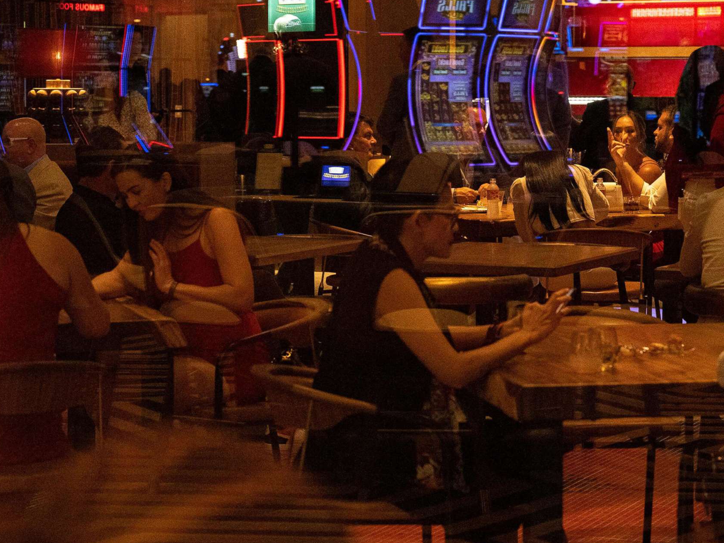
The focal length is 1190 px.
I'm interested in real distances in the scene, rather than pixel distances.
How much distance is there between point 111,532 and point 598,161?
6.00 m

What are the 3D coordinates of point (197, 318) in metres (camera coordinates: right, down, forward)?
(-0.41, 0.12, 2.98)

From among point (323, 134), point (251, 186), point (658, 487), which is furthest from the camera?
point (323, 134)

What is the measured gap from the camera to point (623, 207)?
5403mm

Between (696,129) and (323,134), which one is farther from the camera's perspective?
(323,134)

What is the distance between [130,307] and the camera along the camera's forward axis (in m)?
2.89

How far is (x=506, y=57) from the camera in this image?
8.97 metres

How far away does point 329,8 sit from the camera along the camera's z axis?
8420 millimetres

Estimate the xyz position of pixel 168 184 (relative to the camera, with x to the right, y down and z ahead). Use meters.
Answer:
(-0.55, -0.25, 3.36)

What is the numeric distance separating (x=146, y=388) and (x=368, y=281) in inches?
38.8

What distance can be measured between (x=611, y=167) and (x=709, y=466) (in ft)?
17.0

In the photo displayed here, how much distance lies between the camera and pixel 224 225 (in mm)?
3073

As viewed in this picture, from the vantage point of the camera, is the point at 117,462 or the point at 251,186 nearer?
the point at 117,462

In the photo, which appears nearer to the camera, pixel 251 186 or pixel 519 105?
pixel 251 186

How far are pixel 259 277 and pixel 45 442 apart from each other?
125 centimetres

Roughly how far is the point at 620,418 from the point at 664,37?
24.0 feet

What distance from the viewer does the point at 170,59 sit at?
1266cm

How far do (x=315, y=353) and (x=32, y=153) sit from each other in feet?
6.44

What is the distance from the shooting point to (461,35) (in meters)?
8.74

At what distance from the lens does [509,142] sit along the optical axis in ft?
29.6

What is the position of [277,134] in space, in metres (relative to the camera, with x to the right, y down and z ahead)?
(-0.62, -1.01, 8.73)

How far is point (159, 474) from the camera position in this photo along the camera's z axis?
2.31 metres

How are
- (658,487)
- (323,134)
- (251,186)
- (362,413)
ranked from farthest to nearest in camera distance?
(323,134)
(251,186)
(658,487)
(362,413)
